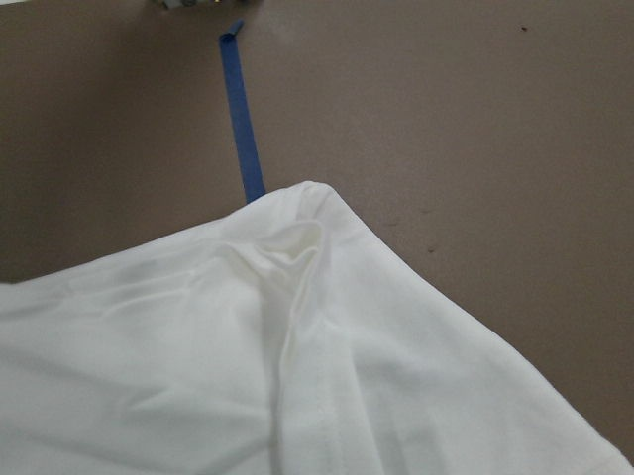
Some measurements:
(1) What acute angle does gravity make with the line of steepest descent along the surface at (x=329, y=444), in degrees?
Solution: Approximately 88°
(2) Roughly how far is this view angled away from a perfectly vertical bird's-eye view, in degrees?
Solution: Approximately 28°
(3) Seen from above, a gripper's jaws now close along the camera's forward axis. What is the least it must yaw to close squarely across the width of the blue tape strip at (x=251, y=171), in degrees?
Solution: Approximately 81°
